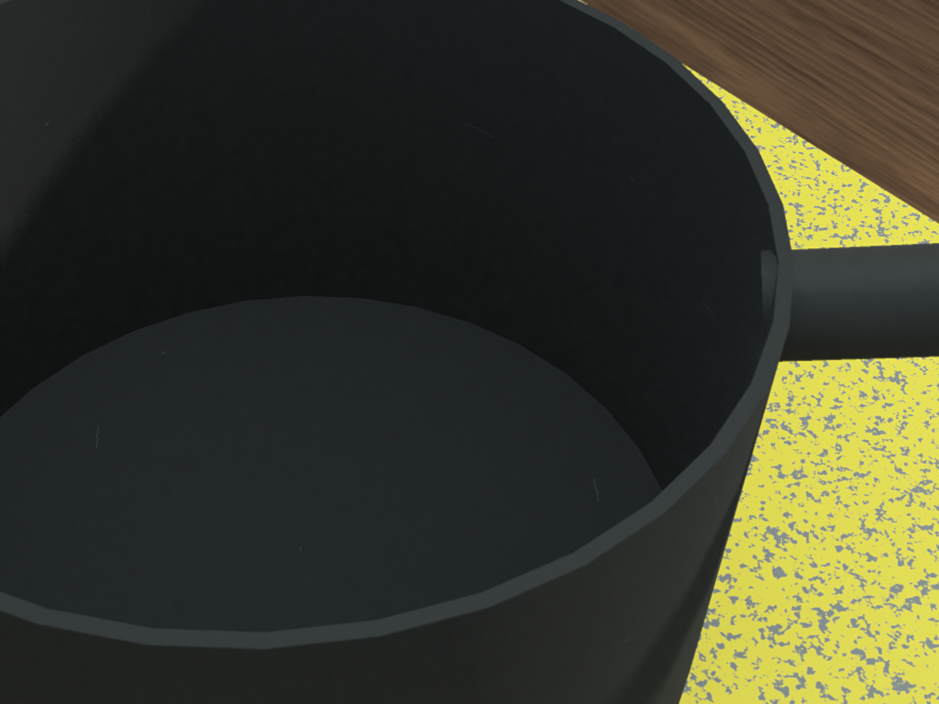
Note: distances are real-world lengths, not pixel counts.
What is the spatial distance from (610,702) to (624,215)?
0.131 metres

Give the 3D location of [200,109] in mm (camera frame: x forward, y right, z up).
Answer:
(400, -68, 62)

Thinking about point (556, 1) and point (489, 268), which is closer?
point (556, 1)

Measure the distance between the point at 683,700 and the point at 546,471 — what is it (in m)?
0.072

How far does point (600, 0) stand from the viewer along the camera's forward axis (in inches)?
70.98

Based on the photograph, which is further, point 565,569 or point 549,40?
point 549,40

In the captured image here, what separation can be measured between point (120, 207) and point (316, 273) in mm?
61

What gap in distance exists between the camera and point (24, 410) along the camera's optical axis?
416 millimetres

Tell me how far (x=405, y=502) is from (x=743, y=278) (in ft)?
0.372

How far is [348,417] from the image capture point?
16.45 inches

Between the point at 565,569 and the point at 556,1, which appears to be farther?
the point at 556,1

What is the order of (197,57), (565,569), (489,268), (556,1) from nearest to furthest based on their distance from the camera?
(565,569) < (556,1) < (197,57) < (489,268)

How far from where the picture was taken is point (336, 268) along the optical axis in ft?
1.452

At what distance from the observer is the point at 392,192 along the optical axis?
421mm

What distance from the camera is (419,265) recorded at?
43.7 cm

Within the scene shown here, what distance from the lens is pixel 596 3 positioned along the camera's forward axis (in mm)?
1799

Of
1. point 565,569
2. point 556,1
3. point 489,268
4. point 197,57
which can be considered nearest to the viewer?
point 565,569

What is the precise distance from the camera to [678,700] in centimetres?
35.0

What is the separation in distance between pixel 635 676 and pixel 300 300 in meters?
0.188

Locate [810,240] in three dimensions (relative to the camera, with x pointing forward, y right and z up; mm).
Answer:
(480, 104, 34)

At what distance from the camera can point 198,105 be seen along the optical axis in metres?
0.399

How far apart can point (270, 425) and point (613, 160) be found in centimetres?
11.5

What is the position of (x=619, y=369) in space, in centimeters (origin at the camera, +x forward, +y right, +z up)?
(41.0, 3.9, -0.5)
